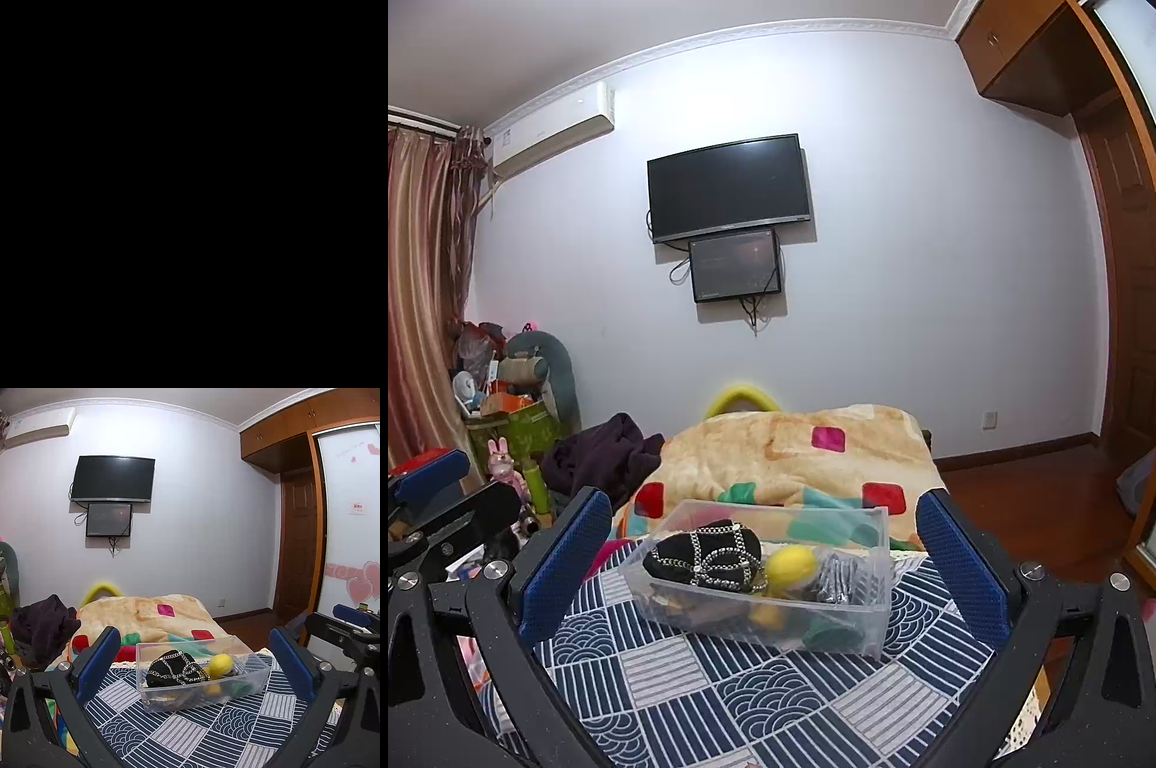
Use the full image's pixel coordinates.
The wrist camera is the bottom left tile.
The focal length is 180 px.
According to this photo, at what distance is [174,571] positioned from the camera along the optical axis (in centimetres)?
174.4

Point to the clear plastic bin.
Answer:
(249, 684)

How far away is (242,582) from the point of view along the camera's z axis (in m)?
2.132

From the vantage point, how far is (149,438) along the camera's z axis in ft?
4.428

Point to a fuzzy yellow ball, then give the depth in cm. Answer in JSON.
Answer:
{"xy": [221, 663], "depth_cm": 31.1}

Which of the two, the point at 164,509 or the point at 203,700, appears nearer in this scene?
the point at 203,700

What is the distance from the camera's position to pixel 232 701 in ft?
0.975

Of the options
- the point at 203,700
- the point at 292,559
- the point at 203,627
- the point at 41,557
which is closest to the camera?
the point at 203,700

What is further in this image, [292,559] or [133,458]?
[292,559]

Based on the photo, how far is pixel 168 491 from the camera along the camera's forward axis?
1.561 metres

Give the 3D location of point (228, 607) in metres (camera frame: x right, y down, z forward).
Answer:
(0.471, 0.356, 2.125)

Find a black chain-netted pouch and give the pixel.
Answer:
[176,669]

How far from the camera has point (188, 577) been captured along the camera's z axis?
1.820 m

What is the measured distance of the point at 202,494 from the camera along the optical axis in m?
1.699

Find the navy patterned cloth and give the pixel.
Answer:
[195,733]

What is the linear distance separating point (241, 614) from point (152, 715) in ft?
6.934

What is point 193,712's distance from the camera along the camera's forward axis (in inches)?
10.53

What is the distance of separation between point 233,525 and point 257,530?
1.256 feet

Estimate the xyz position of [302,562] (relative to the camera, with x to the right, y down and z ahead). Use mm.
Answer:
(1350, -188, 1859)

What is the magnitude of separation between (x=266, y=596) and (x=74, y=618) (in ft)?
7.647

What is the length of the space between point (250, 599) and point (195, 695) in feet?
6.977
